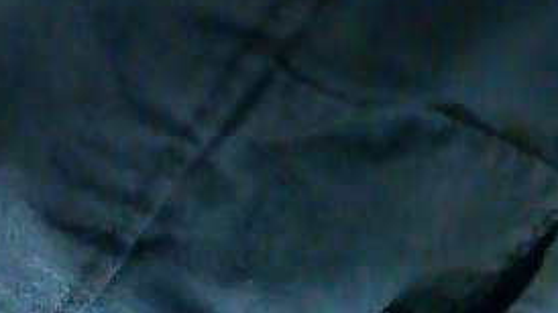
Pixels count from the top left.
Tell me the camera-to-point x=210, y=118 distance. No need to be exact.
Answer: About 8 centimetres.
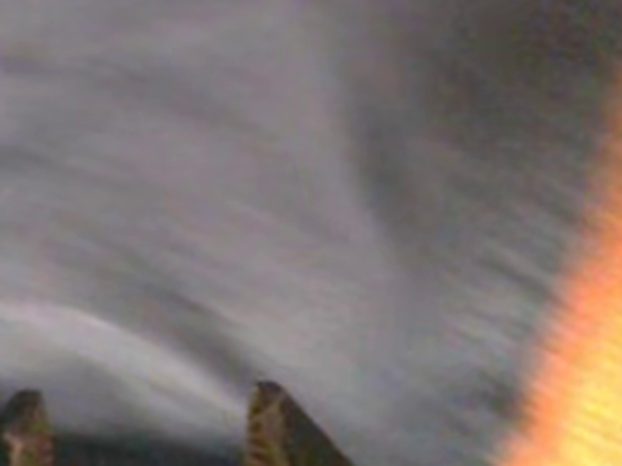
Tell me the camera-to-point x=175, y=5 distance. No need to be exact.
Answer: About 20 centimetres.
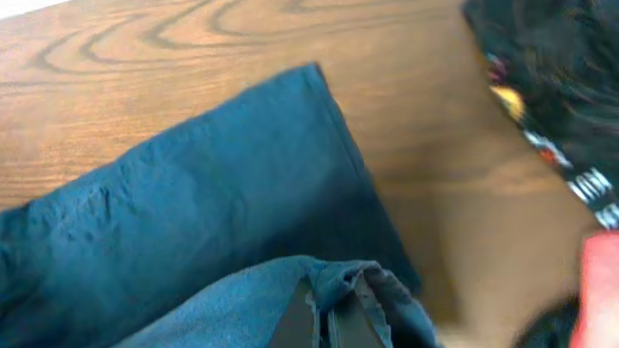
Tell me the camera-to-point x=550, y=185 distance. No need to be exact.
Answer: About 32 centimetres.
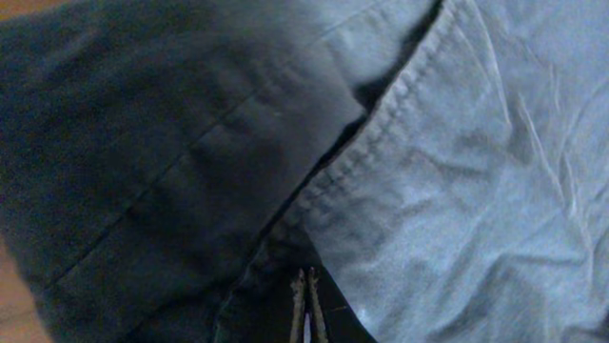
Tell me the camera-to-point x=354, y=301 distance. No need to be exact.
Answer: About 10 centimetres.
